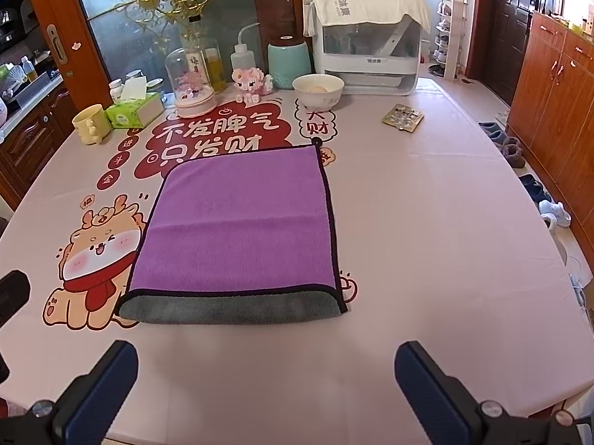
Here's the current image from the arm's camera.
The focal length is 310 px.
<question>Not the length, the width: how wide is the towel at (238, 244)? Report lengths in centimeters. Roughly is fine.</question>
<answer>Just about 30 cm.</answer>
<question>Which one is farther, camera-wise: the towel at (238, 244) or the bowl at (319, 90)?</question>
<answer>The bowl, it's more distant.</answer>
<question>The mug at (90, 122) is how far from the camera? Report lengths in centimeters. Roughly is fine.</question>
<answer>63 cm.</answer>
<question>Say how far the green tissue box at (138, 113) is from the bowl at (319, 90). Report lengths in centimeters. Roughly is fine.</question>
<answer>They're about 44 cm apart.</answer>
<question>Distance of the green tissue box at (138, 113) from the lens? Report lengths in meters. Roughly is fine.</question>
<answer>0.66 m from the camera.</answer>
